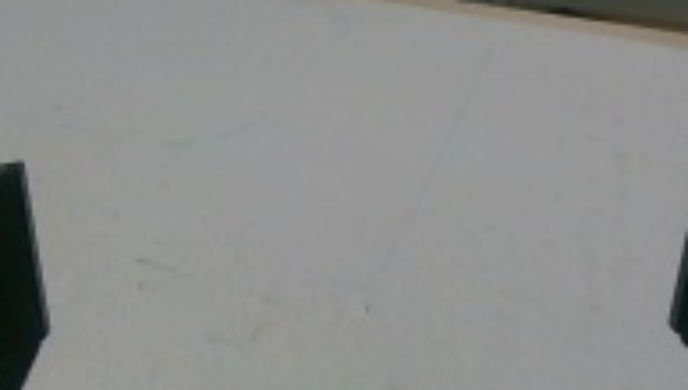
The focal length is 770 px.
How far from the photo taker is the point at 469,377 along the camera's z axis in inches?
7.27

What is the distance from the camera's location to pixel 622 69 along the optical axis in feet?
1.201

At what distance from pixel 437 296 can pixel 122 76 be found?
188 mm

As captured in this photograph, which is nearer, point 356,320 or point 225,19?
point 356,320

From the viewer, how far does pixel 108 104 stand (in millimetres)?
305

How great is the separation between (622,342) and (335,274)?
7.7cm

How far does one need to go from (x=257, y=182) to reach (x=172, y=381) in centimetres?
9.5

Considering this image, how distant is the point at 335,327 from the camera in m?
0.197

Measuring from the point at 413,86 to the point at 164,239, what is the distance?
0.150 meters

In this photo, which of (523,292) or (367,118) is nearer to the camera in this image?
(523,292)

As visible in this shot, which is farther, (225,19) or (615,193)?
(225,19)

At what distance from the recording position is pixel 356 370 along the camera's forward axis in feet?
0.605

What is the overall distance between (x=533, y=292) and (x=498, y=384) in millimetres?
40

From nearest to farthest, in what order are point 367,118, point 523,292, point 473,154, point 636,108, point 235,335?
point 235,335
point 523,292
point 473,154
point 367,118
point 636,108

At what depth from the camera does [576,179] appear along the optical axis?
0.272 m

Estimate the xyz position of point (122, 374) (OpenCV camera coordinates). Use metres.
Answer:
(-0.052, 0.042, 0.177)

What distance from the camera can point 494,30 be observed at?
408mm

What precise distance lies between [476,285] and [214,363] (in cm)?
7.7

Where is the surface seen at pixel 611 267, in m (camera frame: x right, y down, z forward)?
(0.078, 0.022, 0.228)

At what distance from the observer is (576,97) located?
33.6 cm

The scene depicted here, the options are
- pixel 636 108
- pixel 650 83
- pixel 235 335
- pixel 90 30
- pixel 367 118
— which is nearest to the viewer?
pixel 235 335

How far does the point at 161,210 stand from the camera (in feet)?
0.788

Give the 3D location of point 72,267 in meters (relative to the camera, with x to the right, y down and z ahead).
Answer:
(-0.076, 0.021, 0.212)
